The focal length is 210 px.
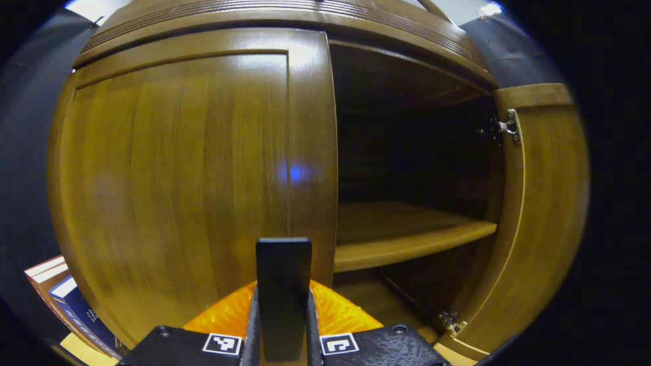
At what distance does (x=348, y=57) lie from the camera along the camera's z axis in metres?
0.176

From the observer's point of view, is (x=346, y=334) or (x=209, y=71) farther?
(x=209, y=71)

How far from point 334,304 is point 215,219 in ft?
0.304

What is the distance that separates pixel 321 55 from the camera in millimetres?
130

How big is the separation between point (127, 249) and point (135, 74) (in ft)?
0.519

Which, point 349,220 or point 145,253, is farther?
point 349,220

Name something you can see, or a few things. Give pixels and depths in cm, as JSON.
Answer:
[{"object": "shelf", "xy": [393, 233], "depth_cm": 21.9}]

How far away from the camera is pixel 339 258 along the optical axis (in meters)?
0.152

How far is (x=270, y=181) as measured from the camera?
12.6 centimetres

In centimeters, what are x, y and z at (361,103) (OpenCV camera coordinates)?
(7.5, -17.2, 37.2)

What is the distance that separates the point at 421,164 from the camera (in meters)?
0.412

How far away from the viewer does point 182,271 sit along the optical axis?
11.2 cm

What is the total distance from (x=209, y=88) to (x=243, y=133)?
45 mm

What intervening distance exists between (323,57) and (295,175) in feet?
0.337

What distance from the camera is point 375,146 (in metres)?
0.544

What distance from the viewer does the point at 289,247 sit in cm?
10.1

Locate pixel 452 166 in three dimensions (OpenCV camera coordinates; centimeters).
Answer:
(22.8, -3.4, 32.2)

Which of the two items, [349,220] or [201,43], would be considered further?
[349,220]
